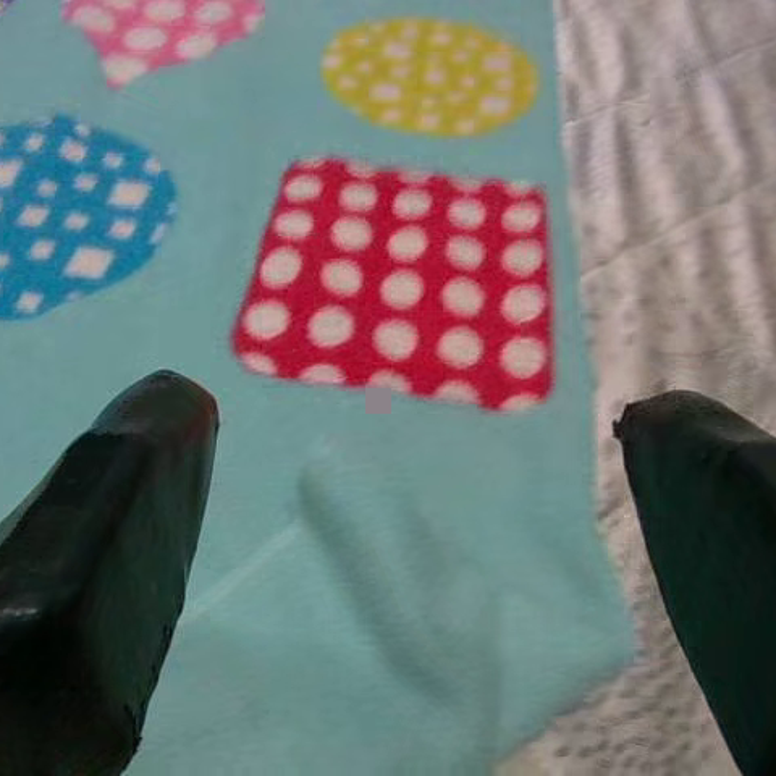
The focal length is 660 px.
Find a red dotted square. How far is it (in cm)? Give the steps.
Pixel: (403, 278)
Endpoints: (258, 260), (549, 302)
Size in pixels = √((549 − 258)² + (302 − 260)²) = 294 px
True size ≈ 13.4 cm
Distance from the camera = focal length × true size ÷ size in pixels = 660 × 13.4 ÷ 294 = 30.1 cm
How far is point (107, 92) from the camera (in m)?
0.362
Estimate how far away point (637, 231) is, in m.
0.340
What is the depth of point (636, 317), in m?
0.306
